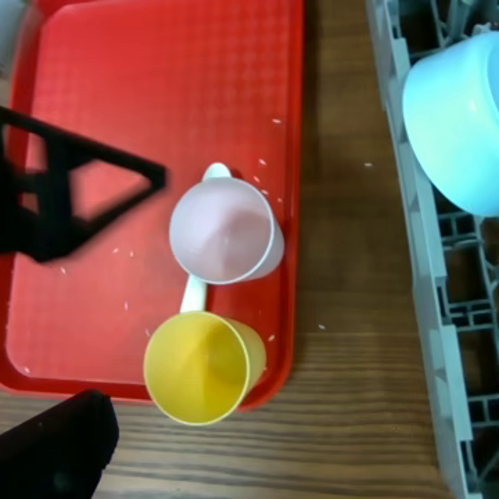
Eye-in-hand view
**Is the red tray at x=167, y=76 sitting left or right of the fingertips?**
Easy: left.

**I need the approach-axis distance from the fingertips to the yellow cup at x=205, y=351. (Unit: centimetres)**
23.6 centimetres in the pointing direction.

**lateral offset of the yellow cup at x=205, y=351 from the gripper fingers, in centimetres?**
9.3 centimetres left, approximately.

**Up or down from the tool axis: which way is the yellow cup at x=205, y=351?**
It's down in the gripper's frame.

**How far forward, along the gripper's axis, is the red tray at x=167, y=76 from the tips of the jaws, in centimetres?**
39.3 centimetres from the fingertips.

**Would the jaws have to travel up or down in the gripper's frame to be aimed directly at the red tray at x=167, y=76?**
You'd move up.

